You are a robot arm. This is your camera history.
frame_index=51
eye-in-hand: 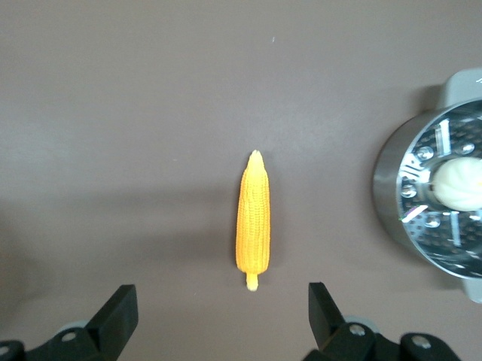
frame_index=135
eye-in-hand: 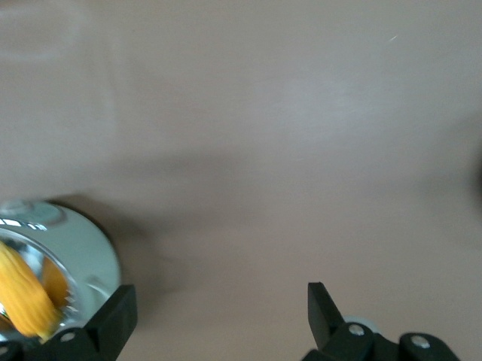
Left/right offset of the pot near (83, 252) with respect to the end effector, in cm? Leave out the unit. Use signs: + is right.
-22.1
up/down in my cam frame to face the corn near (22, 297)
down
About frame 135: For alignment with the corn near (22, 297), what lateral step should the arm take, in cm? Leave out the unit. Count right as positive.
-29.6
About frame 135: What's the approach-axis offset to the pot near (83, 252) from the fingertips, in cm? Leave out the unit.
25.6
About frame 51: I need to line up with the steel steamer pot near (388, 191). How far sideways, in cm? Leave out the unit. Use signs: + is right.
+21.0
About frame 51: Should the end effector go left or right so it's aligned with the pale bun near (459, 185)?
right
